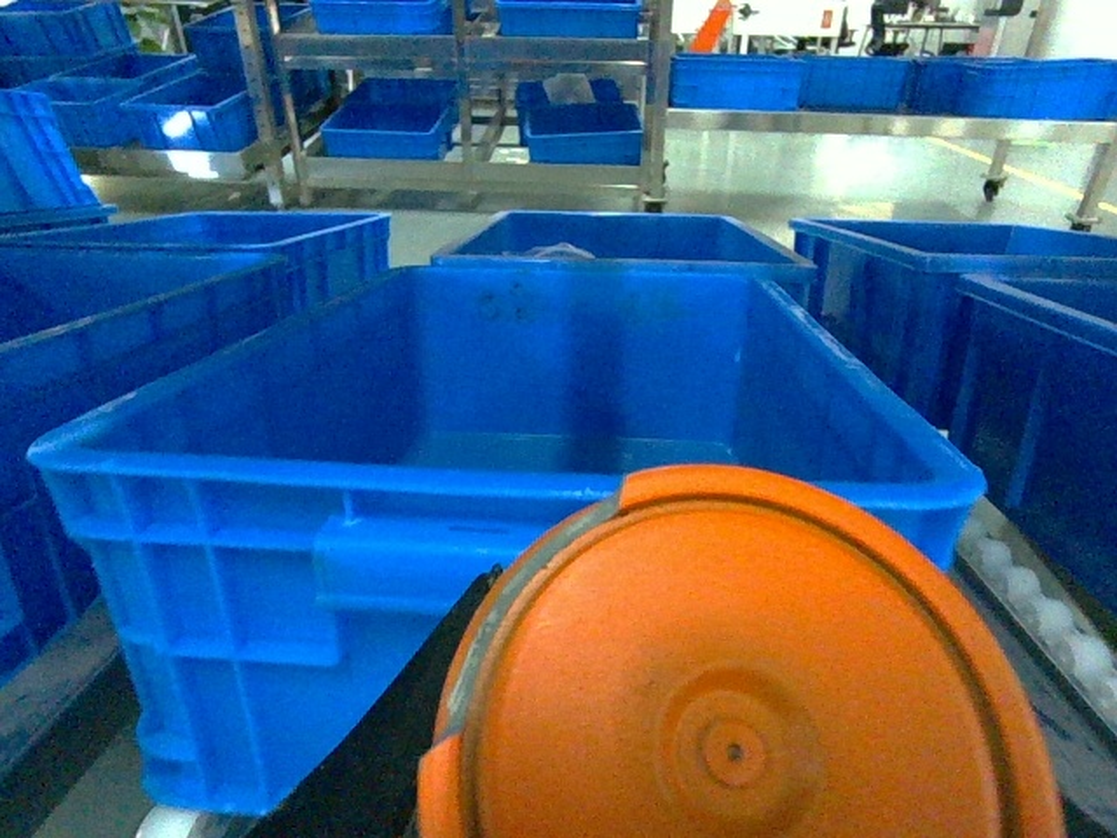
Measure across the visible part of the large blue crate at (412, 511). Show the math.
True size ≈ 34.1 cm
Edges: (116, 618), (847, 355)
Apparent size = √((847 - 116)² + (618 - 355)²) = 777 px
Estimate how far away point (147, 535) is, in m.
0.235
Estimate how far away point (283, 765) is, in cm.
27.8
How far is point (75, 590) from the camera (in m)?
0.385
